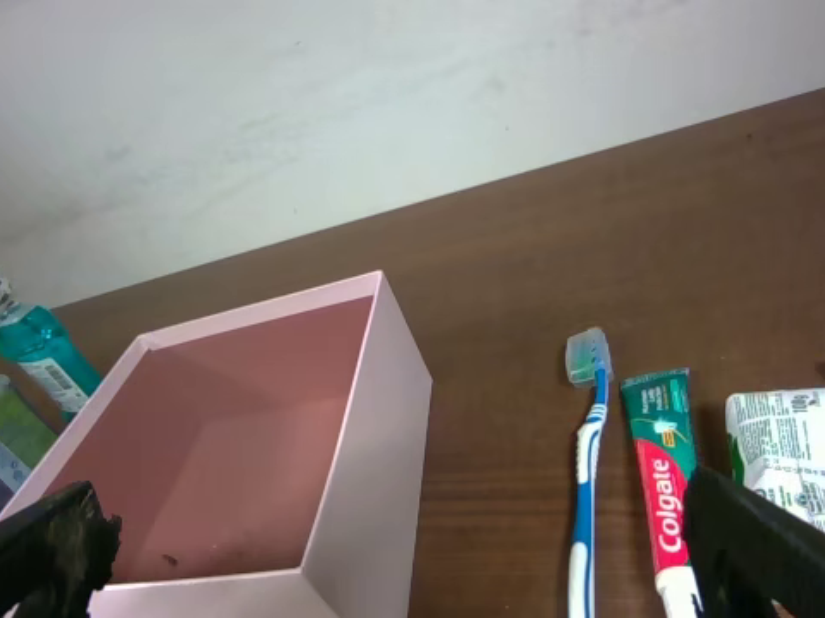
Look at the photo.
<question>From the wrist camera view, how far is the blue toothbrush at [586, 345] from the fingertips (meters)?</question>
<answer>Close to 0.269 metres.</answer>
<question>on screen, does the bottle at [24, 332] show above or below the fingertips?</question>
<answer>In the 2D image, the bottle at [24, 332] is above the fingertips.</answer>
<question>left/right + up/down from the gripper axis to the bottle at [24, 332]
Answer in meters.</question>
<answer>Go 0.263 metres left and 0.120 metres down.</answer>
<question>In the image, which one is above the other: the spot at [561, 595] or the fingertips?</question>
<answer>The fingertips appear above the spot at [561, 595] in the image.</answer>
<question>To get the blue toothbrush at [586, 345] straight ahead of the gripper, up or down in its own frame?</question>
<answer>Shift down.</answer>
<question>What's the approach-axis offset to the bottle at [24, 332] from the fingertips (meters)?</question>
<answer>0.299 metres.</answer>
